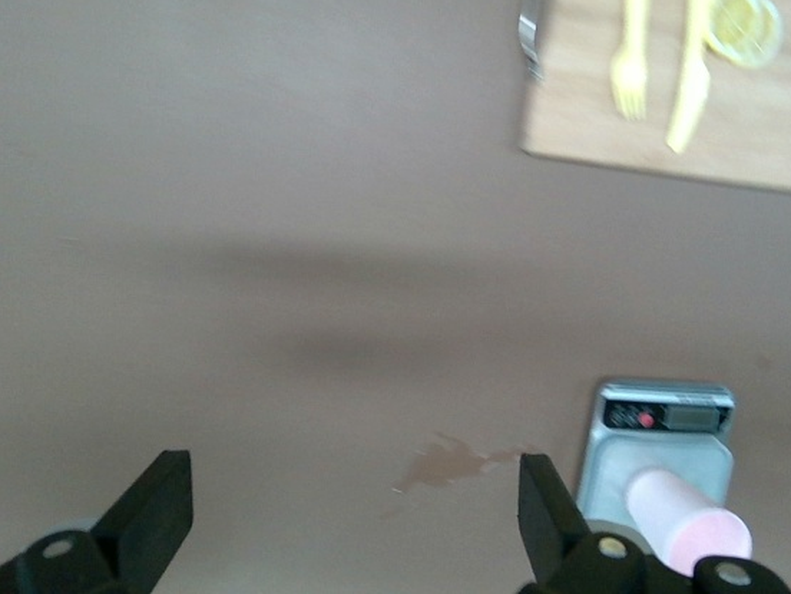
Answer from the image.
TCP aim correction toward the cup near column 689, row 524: 0.25 meters to the right; 0.18 meters down
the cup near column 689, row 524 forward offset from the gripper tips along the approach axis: 0.27 meters
